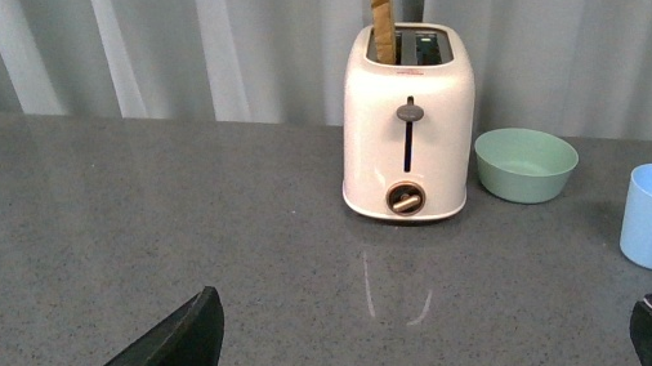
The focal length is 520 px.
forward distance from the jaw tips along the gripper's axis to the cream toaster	36.6 centimetres.
